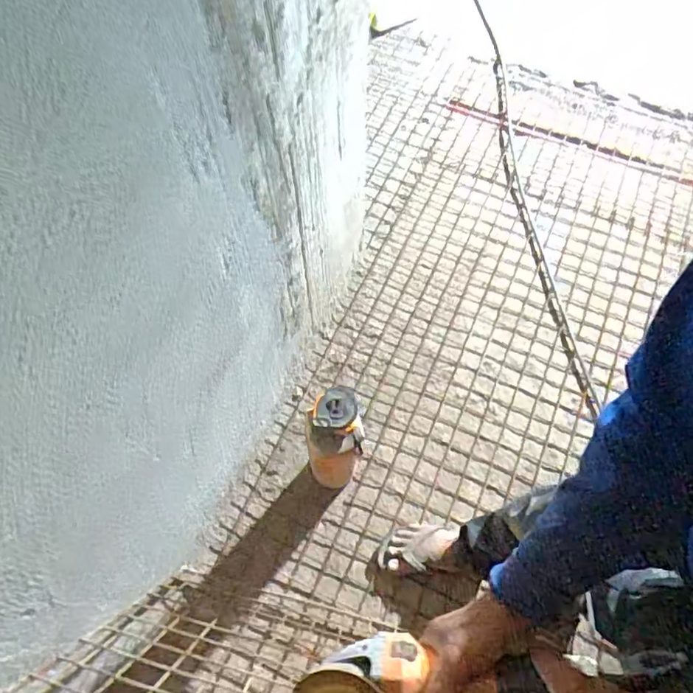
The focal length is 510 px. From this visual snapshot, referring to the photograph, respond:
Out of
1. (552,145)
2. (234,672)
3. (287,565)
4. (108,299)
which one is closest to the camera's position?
(108,299)

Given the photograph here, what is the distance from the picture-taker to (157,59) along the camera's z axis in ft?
1.631

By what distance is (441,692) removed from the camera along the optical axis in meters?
0.452

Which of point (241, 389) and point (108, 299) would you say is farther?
point (241, 389)

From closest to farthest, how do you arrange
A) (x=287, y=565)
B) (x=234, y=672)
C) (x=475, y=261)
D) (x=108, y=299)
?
(x=108, y=299)
(x=234, y=672)
(x=287, y=565)
(x=475, y=261)

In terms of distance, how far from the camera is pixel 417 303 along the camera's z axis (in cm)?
147.8

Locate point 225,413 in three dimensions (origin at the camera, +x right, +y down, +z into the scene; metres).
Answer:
(-0.249, 0.139, 1.062)

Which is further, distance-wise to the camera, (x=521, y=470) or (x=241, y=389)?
(x=521, y=470)

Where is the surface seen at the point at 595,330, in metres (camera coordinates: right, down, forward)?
(0.694, -0.044, 1.433)

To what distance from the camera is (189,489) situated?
3.385 ft

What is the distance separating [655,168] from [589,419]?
0.930m

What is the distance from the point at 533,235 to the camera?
1.573 metres

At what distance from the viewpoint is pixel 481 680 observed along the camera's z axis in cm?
45.2

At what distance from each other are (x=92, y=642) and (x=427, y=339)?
1012 mm

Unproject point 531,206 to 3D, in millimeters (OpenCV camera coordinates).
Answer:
(584, -442, 1618)

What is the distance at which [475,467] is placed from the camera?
128.9 cm

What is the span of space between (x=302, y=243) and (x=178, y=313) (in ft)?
1.304

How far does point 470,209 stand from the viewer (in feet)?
5.254

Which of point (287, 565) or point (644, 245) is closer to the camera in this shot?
point (287, 565)

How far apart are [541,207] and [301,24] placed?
1.130 meters

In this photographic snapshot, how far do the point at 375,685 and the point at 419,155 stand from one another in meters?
1.587

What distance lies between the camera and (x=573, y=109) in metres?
1.782

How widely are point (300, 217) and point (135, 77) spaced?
1.755ft
